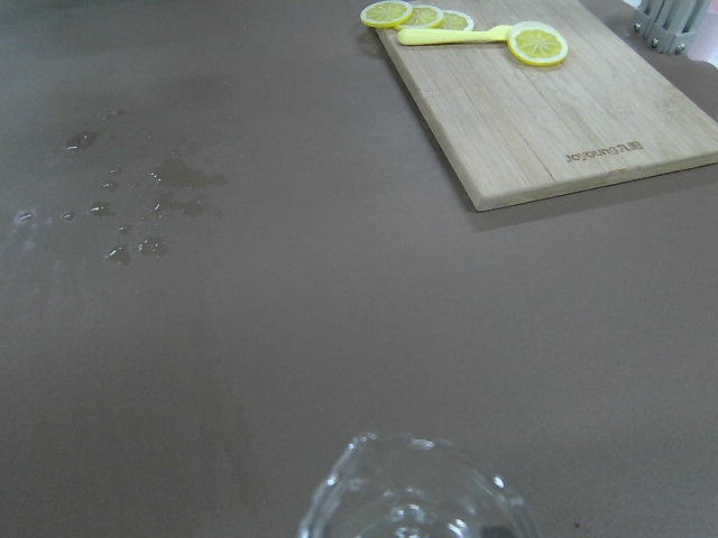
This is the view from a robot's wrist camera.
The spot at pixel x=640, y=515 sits 27.5 centimeters from the camera.
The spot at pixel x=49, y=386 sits 32.5 centimeters from the camera.
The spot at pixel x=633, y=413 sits 31.0 centimeters from the camera.
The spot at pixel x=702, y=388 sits 31.9 centimeters from the camera.
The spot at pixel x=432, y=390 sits 32.1 centimeters from the camera.
